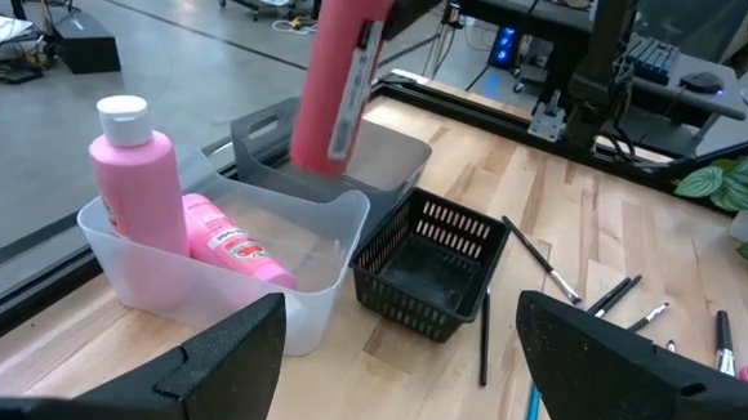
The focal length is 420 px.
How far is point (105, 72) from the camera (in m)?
2.768
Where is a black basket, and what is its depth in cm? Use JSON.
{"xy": [426, 259], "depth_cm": 44.8}
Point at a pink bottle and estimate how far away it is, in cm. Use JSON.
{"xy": [351, 19], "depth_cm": 26.2}
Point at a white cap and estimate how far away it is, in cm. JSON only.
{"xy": [121, 108], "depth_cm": 24.8}
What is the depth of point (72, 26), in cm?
277.2
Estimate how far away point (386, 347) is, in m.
0.348
